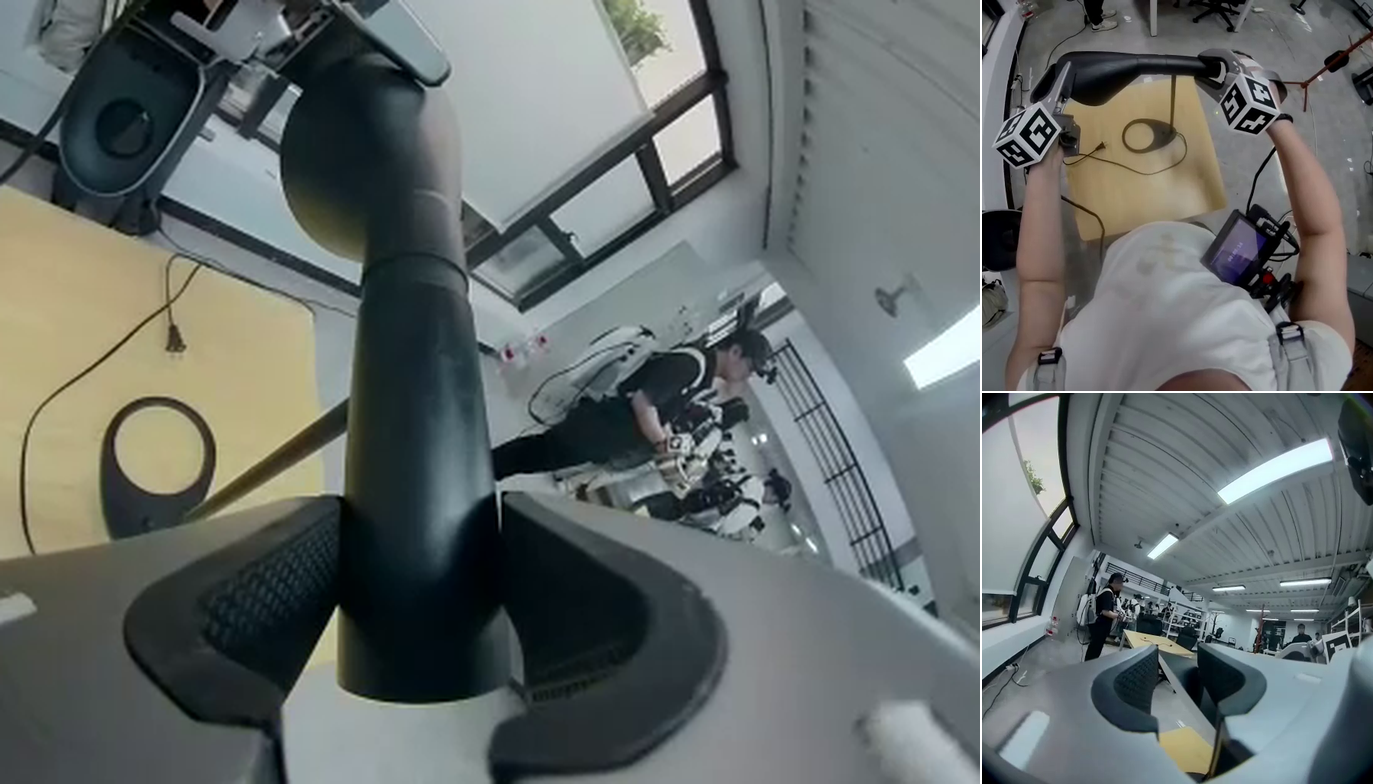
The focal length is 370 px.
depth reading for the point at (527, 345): 10 feet
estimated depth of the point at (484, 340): 10 feet
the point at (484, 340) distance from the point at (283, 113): 7 feet
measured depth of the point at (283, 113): 4 feet
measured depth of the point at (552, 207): 8 feet
